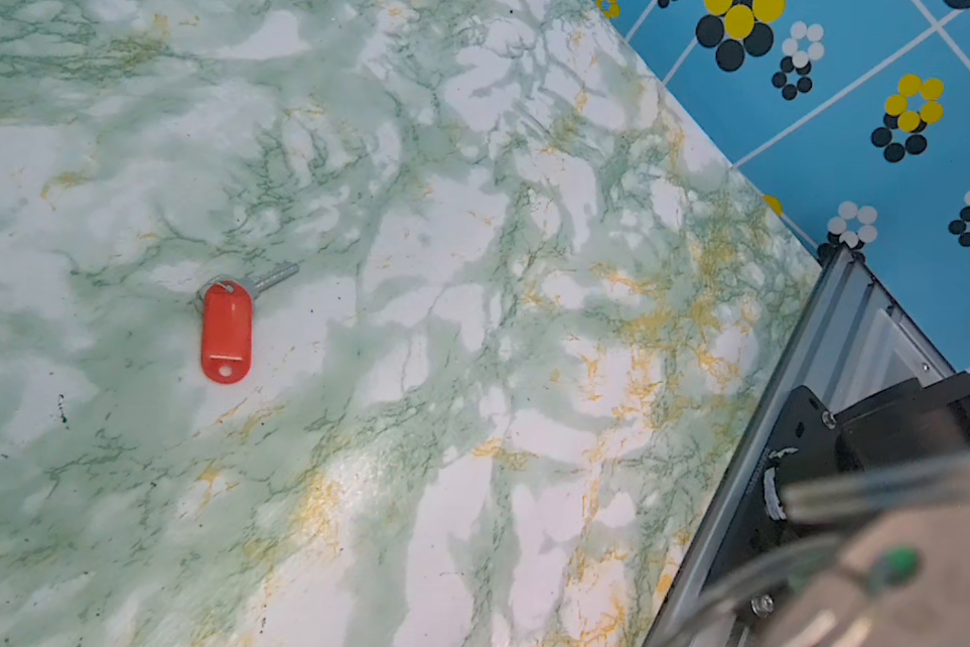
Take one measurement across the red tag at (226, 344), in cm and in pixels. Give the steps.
Physical span ~ 4.7 cm
Opposite edges: (225, 384), (228, 281)
Apparent span = sqrt((228 - 225)**2 + (384 - 281)**2) = 103 px
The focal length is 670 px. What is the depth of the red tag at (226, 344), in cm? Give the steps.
Distance = focal length * physical span / apparent span = 670 * 4.7 / 103 = 30.6 cm
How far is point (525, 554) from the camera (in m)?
0.366
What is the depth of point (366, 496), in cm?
33.4
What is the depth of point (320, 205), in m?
0.388
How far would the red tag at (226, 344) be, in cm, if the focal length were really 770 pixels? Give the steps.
Distance = focal length * physical span / apparent span = 770 * 4.7 / 103 = 35.1 cm
